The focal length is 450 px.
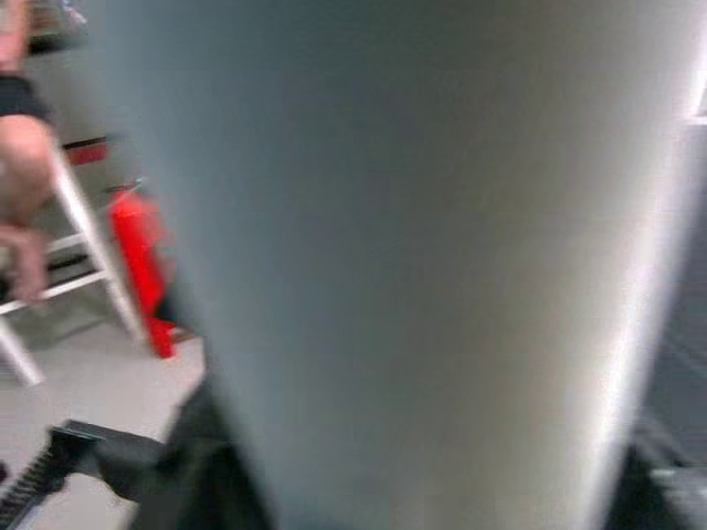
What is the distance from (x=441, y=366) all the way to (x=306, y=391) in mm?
18

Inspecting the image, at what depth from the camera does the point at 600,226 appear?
4.8cm

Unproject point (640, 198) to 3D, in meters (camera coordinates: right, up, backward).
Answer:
(0.031, 0.007, -0.049)

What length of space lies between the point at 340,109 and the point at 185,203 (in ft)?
0.069

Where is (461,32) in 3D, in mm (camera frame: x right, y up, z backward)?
(10, 20, -40)

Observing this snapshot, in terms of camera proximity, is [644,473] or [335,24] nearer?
[335,24]

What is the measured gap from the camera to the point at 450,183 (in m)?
0.045

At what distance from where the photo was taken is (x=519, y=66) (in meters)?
0.041

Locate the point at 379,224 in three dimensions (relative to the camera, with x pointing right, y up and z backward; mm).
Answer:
(3, 4, -47)

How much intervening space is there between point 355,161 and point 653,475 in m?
0.058

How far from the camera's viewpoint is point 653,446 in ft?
0.205

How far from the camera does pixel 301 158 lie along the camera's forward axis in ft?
0.145

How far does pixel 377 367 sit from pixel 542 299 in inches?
0.82

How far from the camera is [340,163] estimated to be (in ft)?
0.146

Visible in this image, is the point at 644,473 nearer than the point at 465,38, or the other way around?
the point at 465,38

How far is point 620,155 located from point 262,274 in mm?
40

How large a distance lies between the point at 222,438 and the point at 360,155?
4.6cm

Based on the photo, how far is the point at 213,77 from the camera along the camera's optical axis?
0.042 m

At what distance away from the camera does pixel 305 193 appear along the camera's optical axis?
0.151 ft

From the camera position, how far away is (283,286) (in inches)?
2.02
